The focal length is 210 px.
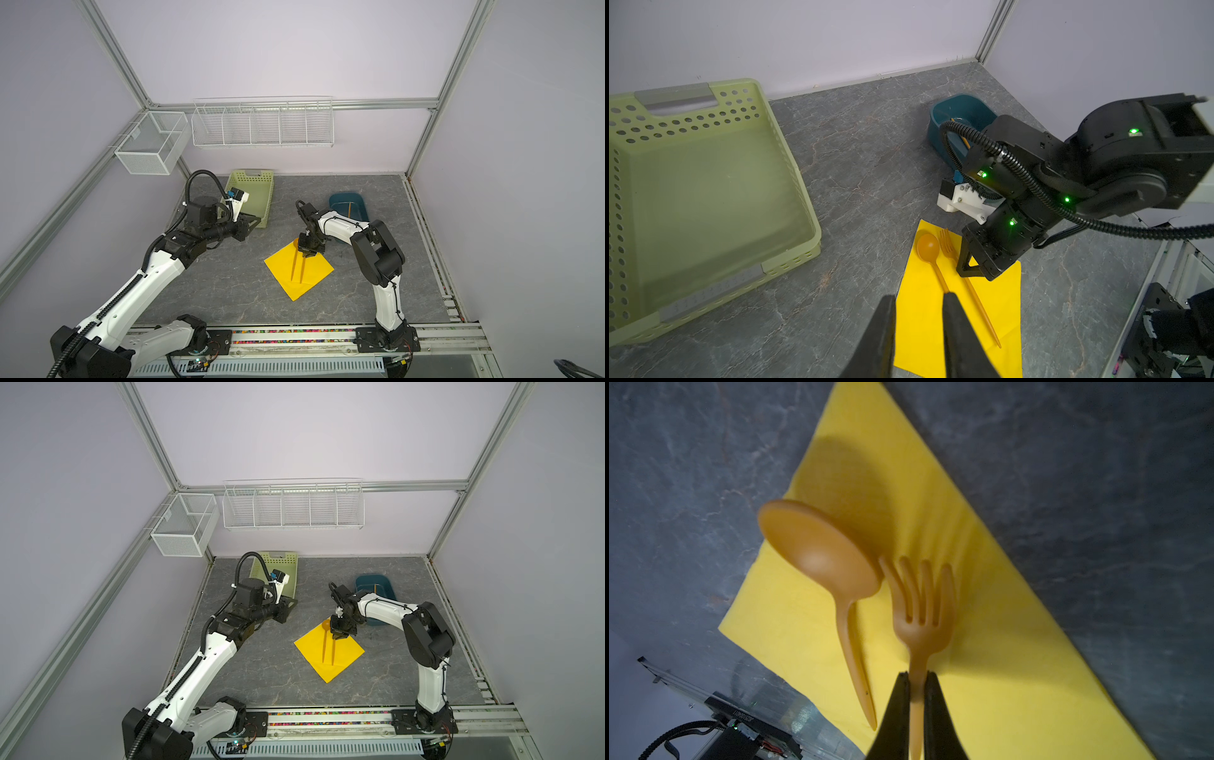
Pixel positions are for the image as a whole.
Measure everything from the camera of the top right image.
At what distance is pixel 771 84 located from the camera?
45.3 cm

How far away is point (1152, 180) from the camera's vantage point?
0.148 metres

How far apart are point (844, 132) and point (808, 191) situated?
0.467 ft

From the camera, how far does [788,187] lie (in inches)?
13.97

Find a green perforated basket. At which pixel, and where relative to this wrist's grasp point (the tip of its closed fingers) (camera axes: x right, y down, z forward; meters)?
(792, 163), offset (-0.167, -0.080, 0.198)

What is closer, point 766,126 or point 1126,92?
point 766,126

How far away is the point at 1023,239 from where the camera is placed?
0.250 metres

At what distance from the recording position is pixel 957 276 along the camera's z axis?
0.355m

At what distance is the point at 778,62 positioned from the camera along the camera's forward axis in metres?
0.431

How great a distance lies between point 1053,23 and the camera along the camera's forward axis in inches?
23.54

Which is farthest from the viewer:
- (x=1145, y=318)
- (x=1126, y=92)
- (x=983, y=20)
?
(x=983, y=20)

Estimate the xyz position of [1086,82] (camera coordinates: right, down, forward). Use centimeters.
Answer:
(46.4, -26.4, 57.9)

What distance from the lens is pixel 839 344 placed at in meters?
0.276

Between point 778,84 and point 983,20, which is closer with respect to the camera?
point 778,84

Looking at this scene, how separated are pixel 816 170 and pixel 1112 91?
2.387 ft

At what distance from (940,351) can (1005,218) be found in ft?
0.647

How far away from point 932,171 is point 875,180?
122mm

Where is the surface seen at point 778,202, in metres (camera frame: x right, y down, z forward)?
(-0.220, 0.025, 0.340)
